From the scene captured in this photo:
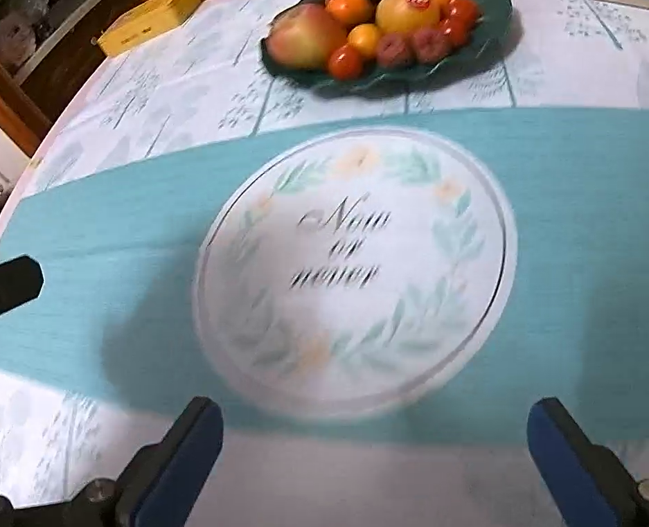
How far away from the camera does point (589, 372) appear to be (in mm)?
170

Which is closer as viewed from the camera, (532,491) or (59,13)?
(532,491)

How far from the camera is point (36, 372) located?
30.1 cm

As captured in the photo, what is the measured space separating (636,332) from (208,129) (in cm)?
37.6

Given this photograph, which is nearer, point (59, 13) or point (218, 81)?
point (218, 81)

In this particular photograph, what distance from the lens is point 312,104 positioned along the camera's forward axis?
343mm

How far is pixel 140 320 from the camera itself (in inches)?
11.13

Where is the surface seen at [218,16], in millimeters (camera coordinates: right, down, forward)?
(-174, -382, 562)

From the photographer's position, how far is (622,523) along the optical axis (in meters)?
0.05

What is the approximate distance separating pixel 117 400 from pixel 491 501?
23.9 cm

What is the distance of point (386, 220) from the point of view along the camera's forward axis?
25.5cm

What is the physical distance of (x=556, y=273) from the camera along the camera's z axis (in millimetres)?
201

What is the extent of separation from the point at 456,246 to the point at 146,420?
219 millimetres

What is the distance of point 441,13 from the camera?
32.2 cm

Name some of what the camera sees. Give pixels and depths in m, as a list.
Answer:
- white leaf-wreathed medallion (357, 269): 0.244 m

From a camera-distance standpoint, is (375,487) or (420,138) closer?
(375,487)

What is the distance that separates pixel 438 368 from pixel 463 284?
0.159 feet

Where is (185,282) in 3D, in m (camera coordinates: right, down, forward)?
(-0.098, 0.013, 0.285)
